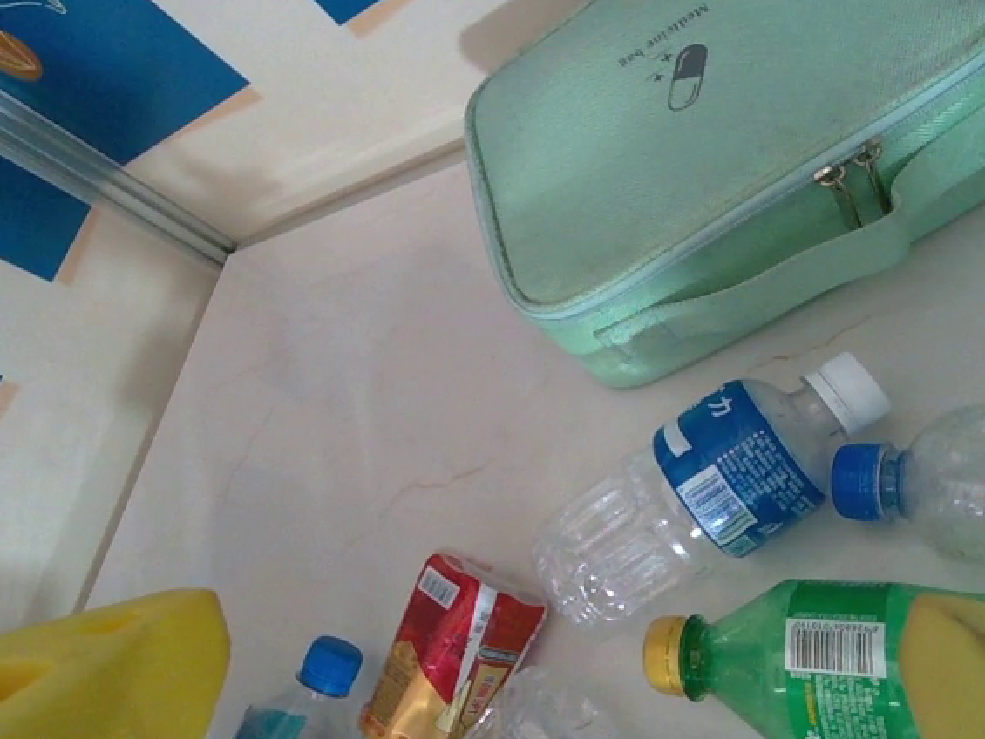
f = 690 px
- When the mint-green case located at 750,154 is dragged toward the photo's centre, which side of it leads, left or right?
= left
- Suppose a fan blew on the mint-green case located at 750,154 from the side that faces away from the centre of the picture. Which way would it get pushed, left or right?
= left
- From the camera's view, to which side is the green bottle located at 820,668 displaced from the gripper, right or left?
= right
